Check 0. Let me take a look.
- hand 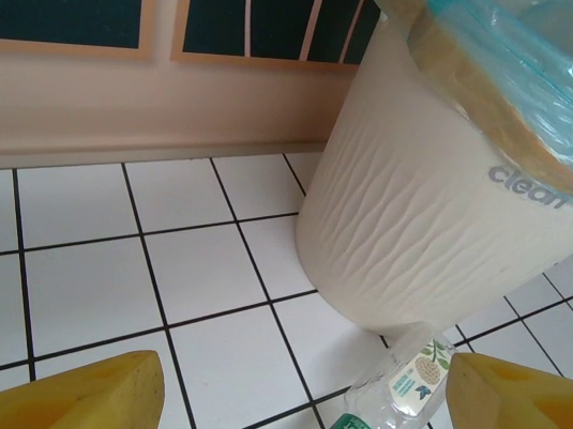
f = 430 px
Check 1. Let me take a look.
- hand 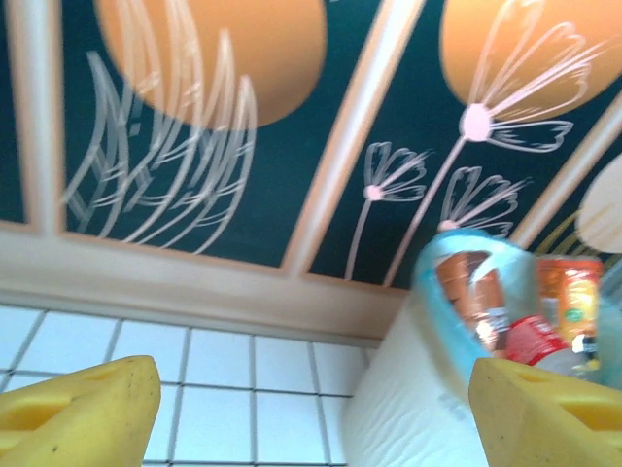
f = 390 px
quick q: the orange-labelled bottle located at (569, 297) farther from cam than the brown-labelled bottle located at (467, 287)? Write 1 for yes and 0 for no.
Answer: 1
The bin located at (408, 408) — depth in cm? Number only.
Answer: 39.3
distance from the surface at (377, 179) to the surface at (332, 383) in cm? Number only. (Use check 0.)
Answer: 19.1
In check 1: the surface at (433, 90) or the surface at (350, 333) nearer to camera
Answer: surface at (433, 90)
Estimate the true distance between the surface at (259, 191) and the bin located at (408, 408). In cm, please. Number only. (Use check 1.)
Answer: 31.8
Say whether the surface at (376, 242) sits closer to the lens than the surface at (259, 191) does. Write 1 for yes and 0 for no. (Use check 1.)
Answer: 0
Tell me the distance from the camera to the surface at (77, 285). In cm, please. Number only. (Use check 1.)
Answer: 57.2
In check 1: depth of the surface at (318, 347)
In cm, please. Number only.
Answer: 65.0
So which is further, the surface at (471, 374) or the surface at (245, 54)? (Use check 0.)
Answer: surface at (245, 54)
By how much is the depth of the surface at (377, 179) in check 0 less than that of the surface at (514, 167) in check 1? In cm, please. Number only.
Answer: 23.3
